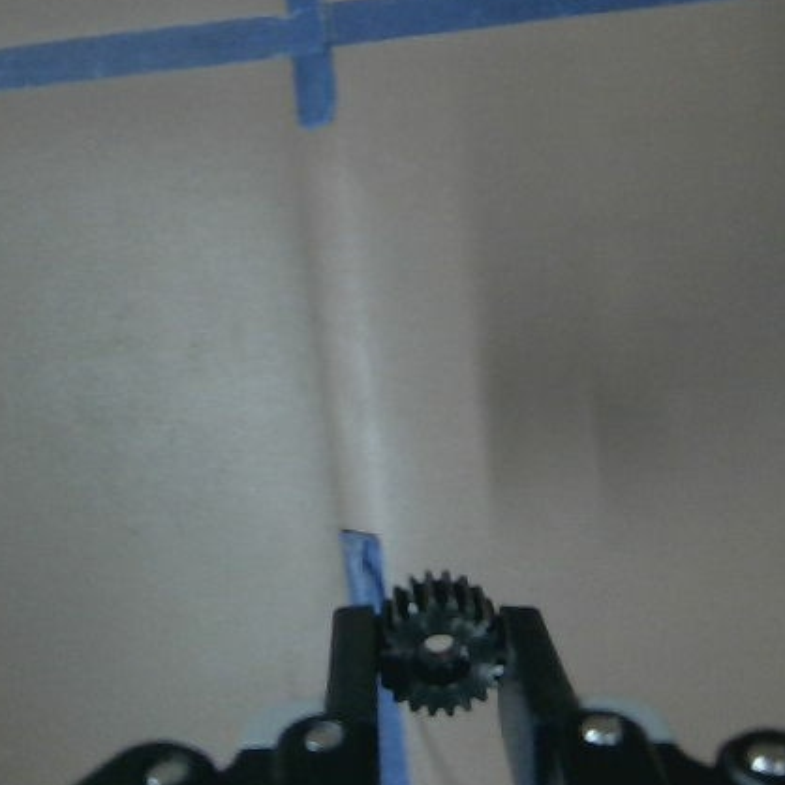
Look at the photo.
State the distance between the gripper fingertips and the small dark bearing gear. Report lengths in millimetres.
17 mm
